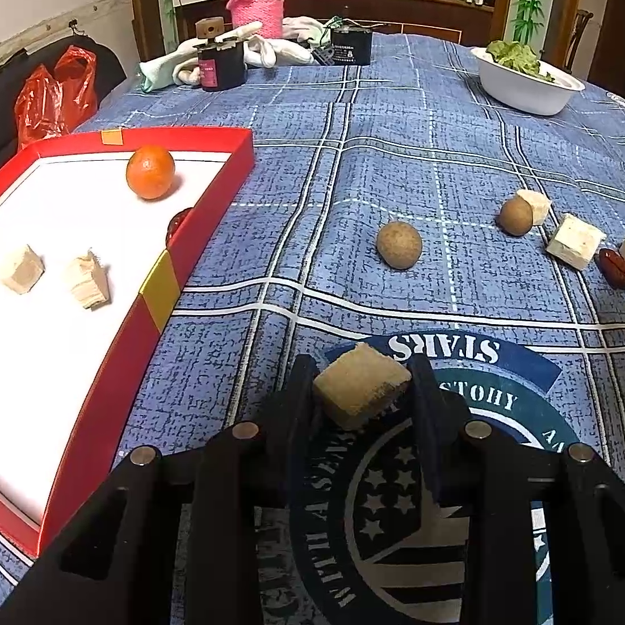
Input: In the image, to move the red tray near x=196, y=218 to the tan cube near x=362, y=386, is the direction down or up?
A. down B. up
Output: A
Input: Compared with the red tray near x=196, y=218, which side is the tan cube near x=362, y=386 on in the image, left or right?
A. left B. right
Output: B
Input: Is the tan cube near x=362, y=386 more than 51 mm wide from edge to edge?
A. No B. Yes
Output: A
